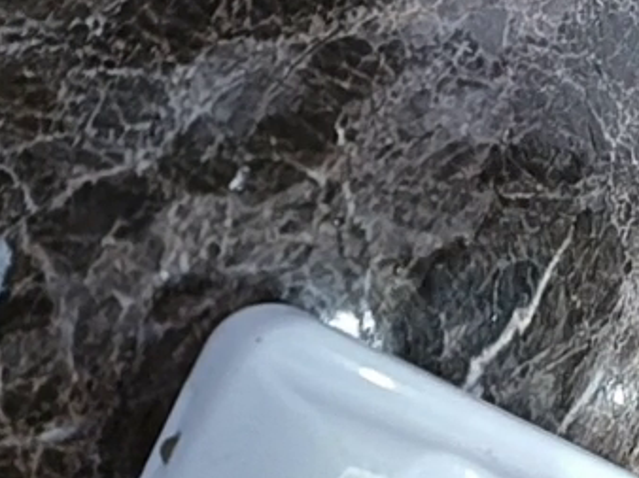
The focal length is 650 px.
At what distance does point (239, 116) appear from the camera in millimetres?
88

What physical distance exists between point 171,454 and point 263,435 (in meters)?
0.01

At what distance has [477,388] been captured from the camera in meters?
0.12

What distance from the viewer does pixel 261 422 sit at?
78 mm

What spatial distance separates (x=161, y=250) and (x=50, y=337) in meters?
0.02

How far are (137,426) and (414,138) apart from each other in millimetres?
61

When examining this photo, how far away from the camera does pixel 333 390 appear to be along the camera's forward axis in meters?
0.08

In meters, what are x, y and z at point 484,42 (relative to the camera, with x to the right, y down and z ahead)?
(0.029, -0.034, 0.108)

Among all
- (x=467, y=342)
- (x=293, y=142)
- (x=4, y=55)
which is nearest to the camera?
(x=4, y=55)

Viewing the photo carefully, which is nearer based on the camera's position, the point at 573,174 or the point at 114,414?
the point at 114,414

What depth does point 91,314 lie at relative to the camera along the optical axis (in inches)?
3.21

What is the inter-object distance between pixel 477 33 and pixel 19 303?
0.277 feet

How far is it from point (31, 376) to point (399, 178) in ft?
0.20

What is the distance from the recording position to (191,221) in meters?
0.09

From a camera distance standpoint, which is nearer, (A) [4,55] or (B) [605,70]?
(A) [4,55]

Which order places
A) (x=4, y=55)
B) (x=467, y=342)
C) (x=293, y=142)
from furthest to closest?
(x=467, y=342), (x=293, y=142), (x=4, y=55)

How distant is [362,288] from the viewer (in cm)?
10.1

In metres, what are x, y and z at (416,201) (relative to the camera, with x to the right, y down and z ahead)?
(0.016, -0.006, 0.104)

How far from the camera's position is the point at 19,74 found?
7.3 centimetres

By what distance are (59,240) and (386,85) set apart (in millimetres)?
54

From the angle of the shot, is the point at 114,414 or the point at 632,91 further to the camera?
the point at 632,91

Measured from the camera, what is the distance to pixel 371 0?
0.10m

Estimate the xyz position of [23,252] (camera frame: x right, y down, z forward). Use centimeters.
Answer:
(-3.7, 0.1, 7.6)
